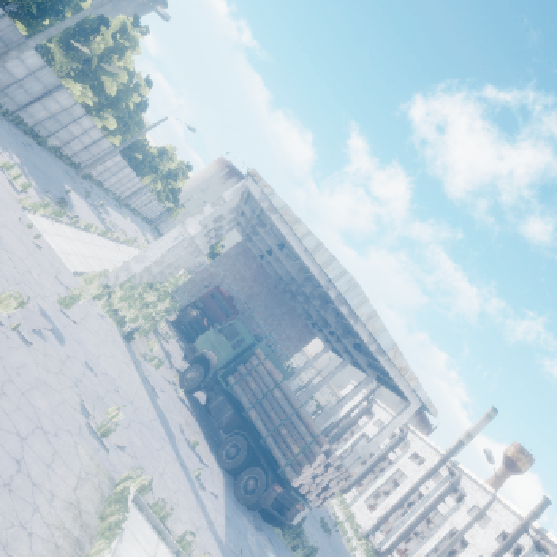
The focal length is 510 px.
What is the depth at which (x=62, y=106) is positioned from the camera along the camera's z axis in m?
35.2

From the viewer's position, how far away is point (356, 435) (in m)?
71.3

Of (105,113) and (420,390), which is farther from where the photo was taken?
(105,113)

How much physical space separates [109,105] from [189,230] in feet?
94.6

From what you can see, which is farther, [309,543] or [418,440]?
[418,440]

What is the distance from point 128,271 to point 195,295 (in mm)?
20894

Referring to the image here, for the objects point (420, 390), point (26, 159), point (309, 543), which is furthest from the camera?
point (26, 159)

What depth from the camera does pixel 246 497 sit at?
62.6 ft

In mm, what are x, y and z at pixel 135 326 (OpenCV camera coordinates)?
(-5948, 1890, 22913)

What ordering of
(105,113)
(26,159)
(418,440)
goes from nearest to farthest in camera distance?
(26,159) < (105,113) < (418,440)

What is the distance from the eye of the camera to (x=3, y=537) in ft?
24.7

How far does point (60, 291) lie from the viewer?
17228mm

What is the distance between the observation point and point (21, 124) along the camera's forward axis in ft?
111

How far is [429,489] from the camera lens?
50.1 metres

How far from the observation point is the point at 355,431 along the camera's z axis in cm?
7578

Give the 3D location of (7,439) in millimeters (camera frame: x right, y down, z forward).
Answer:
(-4271, 2488, 9096)

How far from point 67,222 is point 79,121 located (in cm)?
1759

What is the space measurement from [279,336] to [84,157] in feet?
77.4

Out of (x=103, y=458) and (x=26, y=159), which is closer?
(x=103, y=458)

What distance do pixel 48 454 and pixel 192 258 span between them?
33398 millimetres

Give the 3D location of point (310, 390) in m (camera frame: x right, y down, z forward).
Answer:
(2.50, 7.62, 36.83)

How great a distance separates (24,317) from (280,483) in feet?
36.2

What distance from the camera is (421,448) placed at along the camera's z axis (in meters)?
57.0
